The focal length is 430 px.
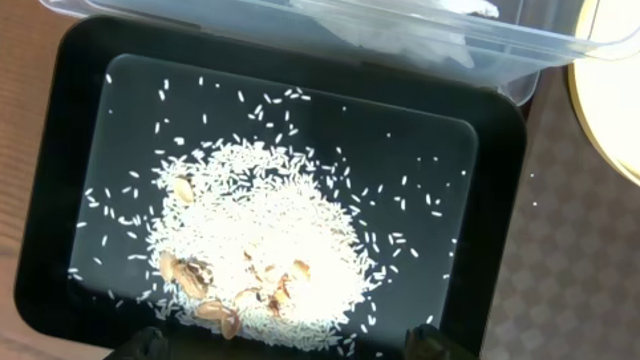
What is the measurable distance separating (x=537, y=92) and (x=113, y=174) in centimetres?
28.2

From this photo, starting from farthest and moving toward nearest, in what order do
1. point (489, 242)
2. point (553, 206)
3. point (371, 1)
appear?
point (553, 206) → point (489, 242) → point (371, 1)

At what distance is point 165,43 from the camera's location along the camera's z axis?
26.0 centimetres

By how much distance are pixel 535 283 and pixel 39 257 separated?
316 mm

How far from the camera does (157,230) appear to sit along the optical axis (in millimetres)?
273

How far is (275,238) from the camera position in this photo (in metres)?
0.276

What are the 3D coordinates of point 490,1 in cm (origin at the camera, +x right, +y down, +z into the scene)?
(10.8, -11.4, 29.0)

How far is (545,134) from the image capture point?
29.4cm

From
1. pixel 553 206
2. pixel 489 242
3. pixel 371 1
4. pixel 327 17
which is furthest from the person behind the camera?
pixel 553 206

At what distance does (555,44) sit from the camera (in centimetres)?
18.8

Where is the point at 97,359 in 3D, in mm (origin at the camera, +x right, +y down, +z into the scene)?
(-150, 121, 273)

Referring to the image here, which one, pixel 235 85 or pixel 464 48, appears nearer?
pixel 464 48

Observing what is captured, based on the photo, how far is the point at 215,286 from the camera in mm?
273

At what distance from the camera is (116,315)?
271 millimetres

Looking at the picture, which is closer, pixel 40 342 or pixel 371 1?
pixel 371 1

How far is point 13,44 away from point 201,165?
15.2 cm

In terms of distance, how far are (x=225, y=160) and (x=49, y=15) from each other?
0.154 m

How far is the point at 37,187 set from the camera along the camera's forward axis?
0.237 meters

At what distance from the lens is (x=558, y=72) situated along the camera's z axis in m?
0.295

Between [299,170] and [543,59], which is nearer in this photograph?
[543,59]

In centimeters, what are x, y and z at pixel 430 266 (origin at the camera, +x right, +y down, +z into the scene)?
(7.1, 5.7, 28.7)

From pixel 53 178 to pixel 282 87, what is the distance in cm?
15.2

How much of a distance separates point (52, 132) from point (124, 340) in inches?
5.24
